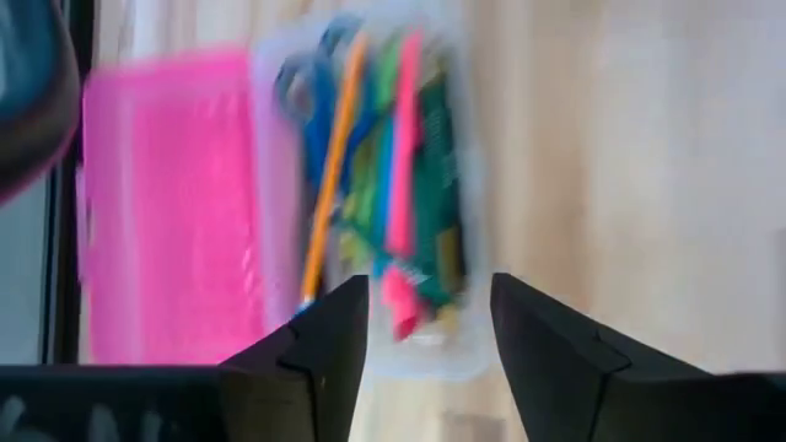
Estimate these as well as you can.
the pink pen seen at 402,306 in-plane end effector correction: Left 1 cm, then down 7 cm
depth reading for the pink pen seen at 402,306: 23 cm
